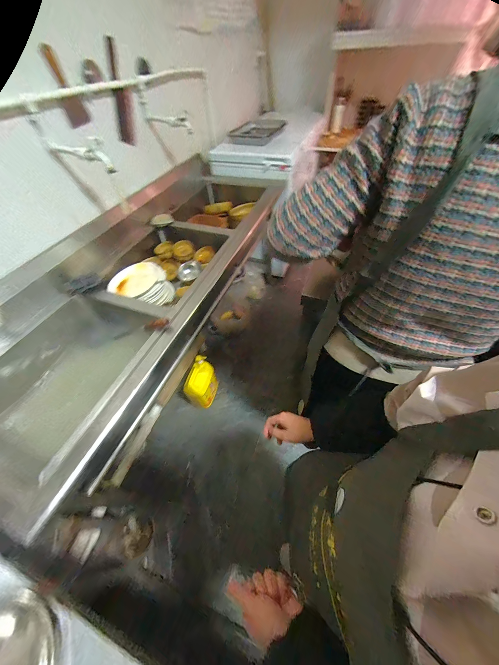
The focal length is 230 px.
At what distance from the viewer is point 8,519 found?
0.49 metres

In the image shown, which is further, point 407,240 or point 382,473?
point 407,240

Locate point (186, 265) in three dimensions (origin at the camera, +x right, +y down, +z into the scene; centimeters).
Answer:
(-28.5, -30.3, 105.9)

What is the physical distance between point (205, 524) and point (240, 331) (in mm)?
1122

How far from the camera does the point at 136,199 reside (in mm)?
1673

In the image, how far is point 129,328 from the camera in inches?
40.00

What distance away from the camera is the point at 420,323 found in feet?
1.41

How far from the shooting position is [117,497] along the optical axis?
1058 millimetres

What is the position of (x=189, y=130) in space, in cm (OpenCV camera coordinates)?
(-27.4, -92.3, 106.9)

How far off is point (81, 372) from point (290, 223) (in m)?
0.99

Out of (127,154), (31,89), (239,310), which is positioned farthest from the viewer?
(239,310)

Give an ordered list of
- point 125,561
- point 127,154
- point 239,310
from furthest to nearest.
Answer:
1. point 239,310
2. point 127,154
3. point 125,561

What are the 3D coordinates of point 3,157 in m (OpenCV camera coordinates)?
(-0.752, -0.535, 0.714)

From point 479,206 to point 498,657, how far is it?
41.2 cm

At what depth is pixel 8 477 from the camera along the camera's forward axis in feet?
1.80

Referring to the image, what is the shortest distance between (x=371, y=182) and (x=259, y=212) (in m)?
1.25

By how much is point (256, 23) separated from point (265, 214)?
1373 mm

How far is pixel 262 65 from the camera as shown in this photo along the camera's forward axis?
1.83 m

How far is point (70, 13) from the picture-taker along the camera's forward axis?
0.73 m

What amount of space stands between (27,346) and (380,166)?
1165 mm

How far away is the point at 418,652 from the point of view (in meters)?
0.16

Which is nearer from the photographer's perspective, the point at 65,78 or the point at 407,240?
the point at 407,240

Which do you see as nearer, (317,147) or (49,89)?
(49,89)
